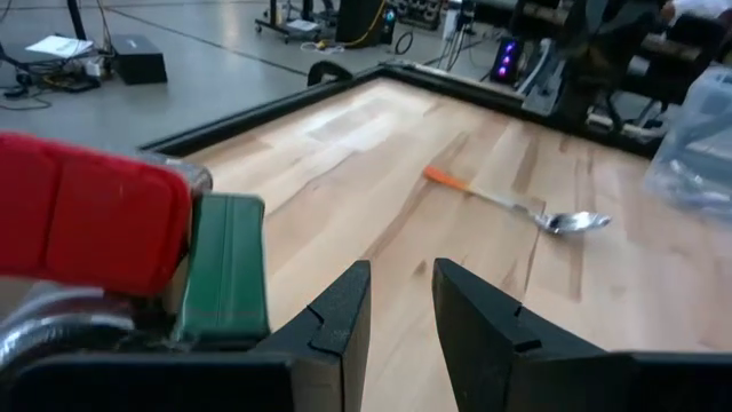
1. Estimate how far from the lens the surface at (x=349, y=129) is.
52.3 cm
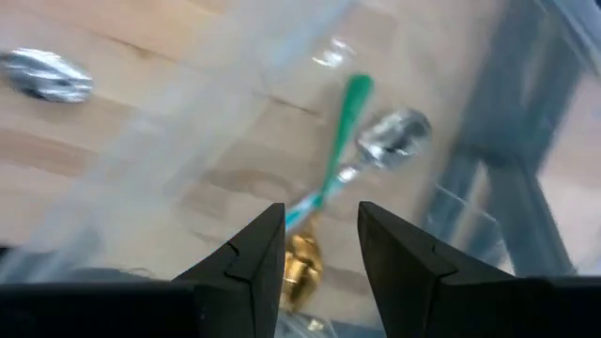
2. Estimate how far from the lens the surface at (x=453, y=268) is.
6.3 cm
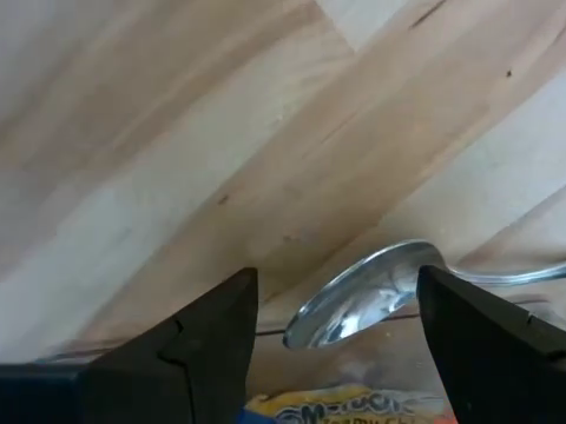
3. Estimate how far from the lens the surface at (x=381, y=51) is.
7.5 cm
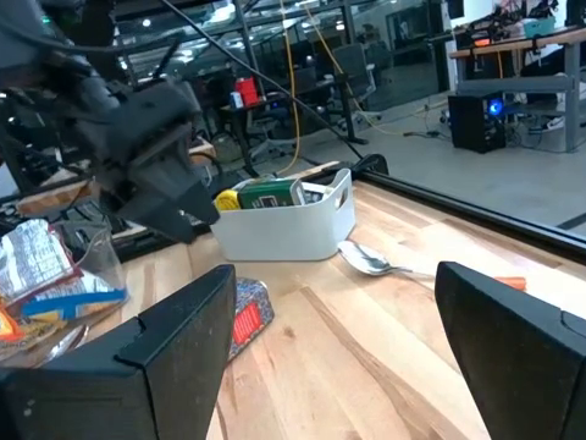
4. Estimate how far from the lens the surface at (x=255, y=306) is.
40.0 cm
